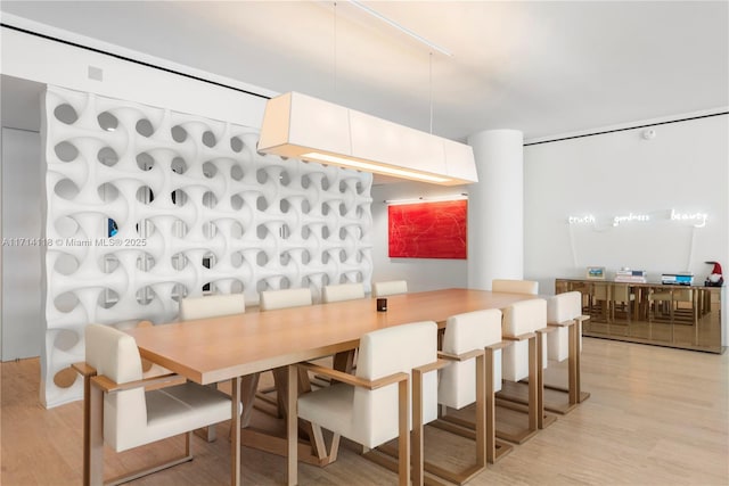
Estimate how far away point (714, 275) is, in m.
5.383
